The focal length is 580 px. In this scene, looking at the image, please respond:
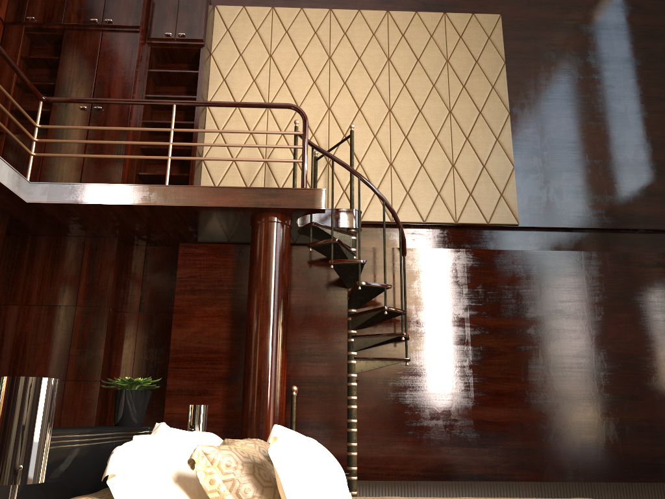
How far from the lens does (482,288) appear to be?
4659 millimetres

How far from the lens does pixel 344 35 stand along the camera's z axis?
19.6ft

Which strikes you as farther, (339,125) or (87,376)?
(339,125)

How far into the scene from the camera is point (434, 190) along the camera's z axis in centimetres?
549

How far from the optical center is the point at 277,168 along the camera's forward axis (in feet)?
18.1

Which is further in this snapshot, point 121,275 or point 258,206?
point 121,275

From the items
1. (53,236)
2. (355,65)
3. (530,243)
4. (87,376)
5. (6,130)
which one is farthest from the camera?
(355,65)

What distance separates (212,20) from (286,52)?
32.7 inches

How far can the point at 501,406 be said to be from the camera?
440 cm

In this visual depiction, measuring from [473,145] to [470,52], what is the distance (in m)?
1.08

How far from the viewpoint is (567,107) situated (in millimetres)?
5837

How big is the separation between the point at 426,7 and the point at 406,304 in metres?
3.41

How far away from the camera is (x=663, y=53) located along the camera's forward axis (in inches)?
239

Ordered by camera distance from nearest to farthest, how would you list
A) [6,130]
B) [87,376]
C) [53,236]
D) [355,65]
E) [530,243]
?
[6,130] < [87,376] < [53,236] < [530,243] < [355,65]

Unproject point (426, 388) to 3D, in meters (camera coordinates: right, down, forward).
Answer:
(0.72, 1.06, 4.42)

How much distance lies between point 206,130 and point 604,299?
346 cm

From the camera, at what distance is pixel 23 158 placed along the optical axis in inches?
196

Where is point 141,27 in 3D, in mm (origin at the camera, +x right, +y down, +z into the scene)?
(-1791, -2084, 5412)

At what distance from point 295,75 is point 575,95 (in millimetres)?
2853

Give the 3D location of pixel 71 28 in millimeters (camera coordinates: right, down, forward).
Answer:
(-2425, -2051, 5342)

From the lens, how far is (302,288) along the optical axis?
15.1 feet

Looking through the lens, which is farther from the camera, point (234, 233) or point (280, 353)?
point (234, 233)

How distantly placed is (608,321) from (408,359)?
5.42ft
